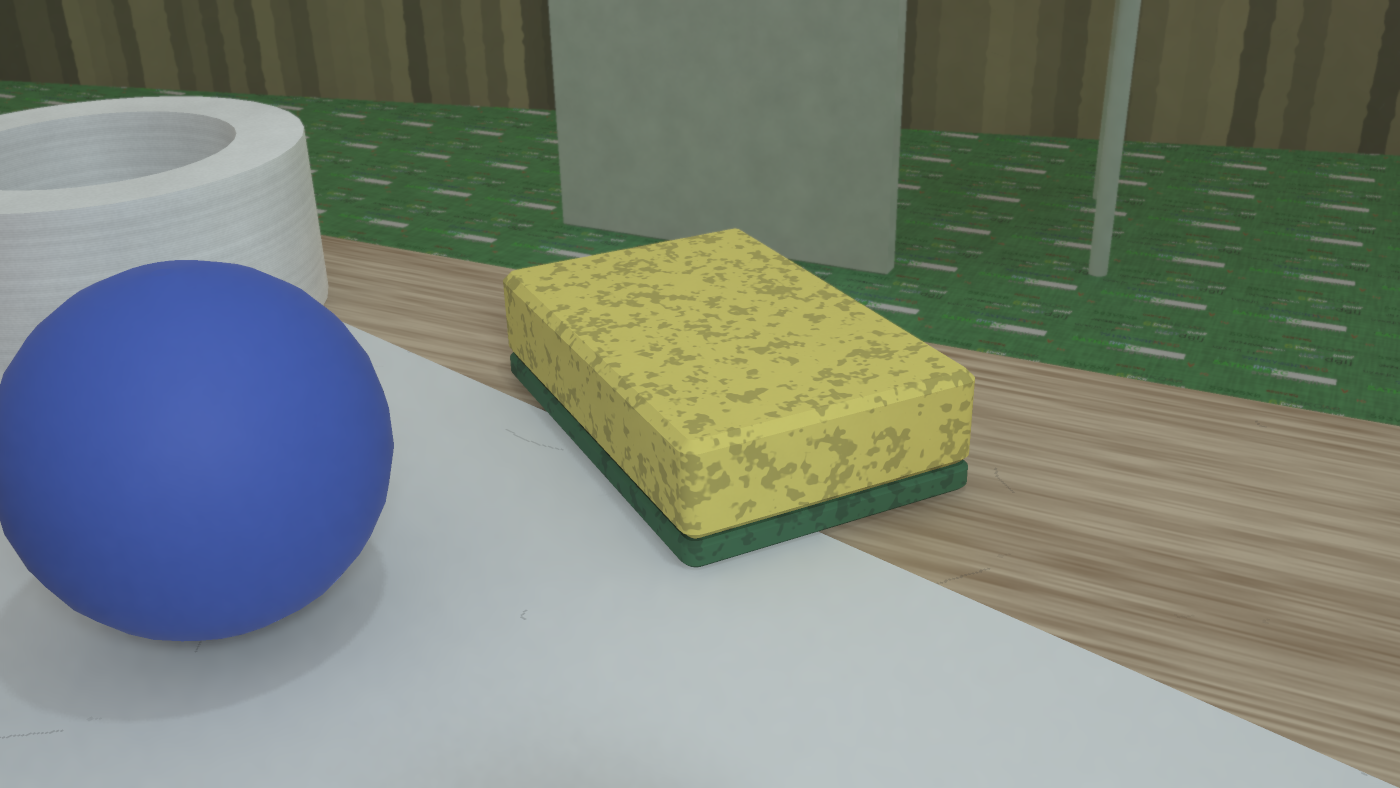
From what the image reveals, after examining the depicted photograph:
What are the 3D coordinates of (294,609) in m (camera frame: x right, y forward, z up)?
(-0.070, 0.231, -0.037)

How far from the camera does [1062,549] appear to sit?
262mm

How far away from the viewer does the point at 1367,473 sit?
0.29m

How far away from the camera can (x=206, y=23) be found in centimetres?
316.7

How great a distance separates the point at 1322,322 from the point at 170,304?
1920mm

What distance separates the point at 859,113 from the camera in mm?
1974

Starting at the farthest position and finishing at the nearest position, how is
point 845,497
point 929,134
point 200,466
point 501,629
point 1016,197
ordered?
point 929,134, point 1016,197, point 845,497, point 501,629, point 200,466

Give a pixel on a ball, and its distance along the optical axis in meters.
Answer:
(191, 450), 0.204 meters

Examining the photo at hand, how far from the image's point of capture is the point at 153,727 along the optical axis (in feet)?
0.72

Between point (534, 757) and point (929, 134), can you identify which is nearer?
point (534, 757)

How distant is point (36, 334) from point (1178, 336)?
179.7 cm

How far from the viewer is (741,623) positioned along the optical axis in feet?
0.79

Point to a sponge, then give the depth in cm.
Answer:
(736, 391), 26.5 cm

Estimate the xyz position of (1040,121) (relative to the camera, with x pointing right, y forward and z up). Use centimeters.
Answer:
(70.0, 273.6, 56.0)

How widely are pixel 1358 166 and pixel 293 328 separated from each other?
8.802 ft

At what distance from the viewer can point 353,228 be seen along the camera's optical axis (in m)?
2.32

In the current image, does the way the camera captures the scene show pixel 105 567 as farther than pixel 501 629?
No

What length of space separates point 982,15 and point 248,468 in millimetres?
2665

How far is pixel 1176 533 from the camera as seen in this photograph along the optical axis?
0.875 ft
